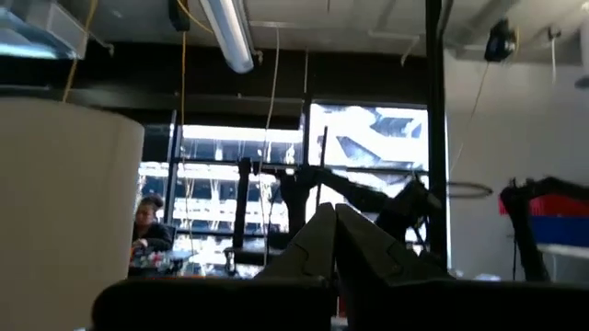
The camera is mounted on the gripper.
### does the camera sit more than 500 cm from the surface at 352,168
nope

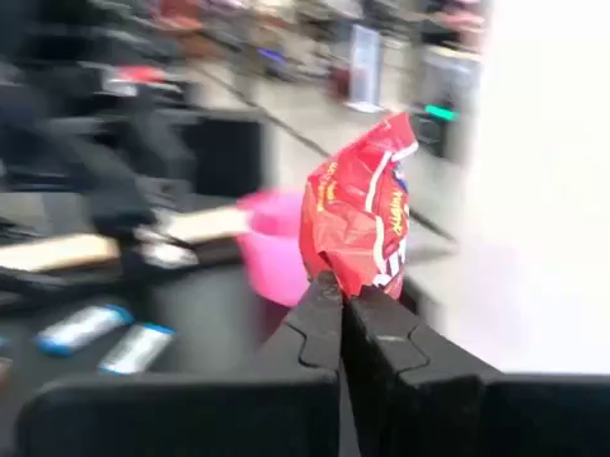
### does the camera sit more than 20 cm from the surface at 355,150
nope

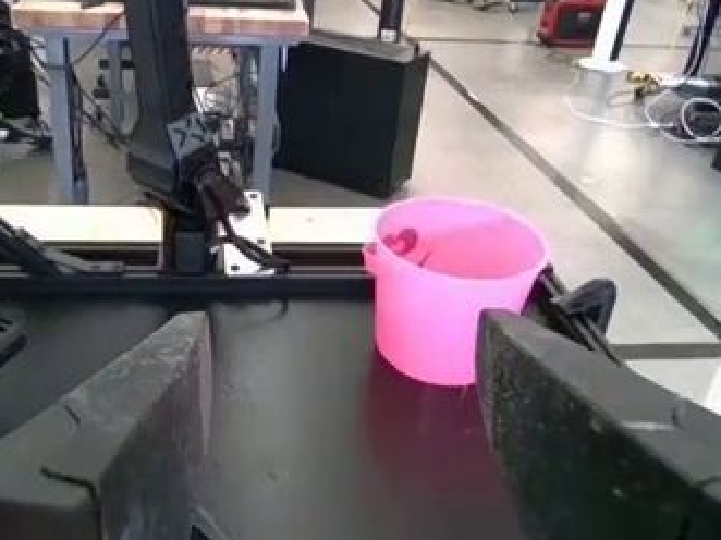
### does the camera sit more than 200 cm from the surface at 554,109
yep

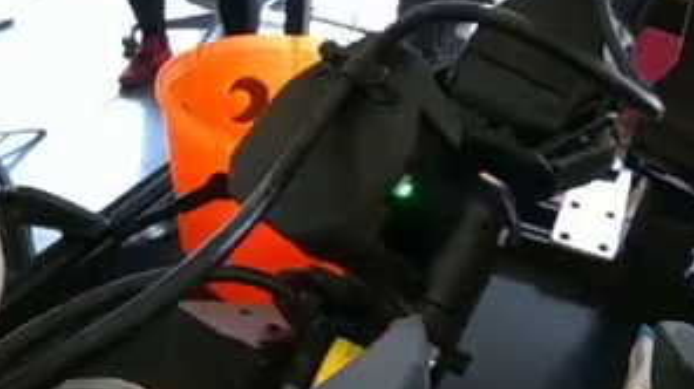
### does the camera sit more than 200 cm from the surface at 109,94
yep

